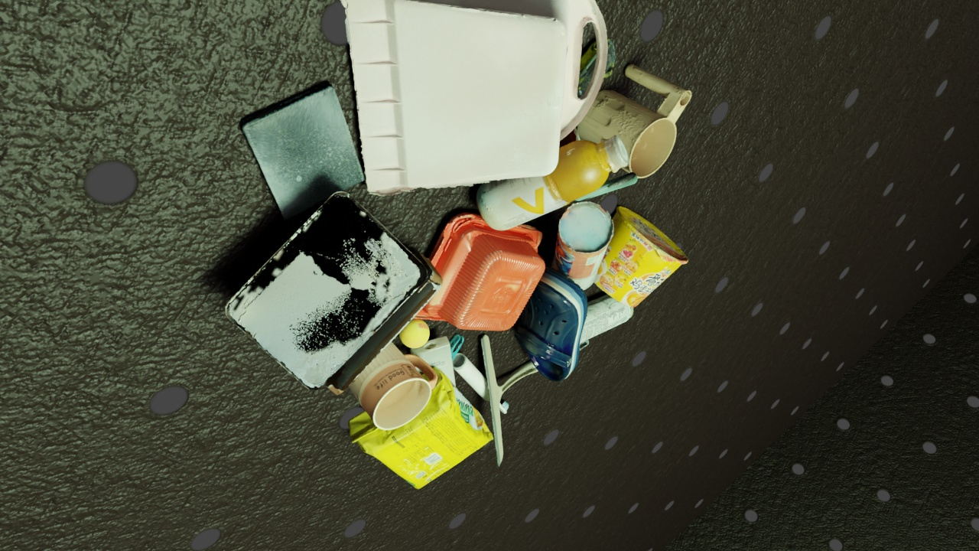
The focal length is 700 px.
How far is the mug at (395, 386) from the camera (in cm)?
91.1
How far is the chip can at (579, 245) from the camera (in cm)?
97.0
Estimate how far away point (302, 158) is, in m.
0.69
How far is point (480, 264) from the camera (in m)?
0.90
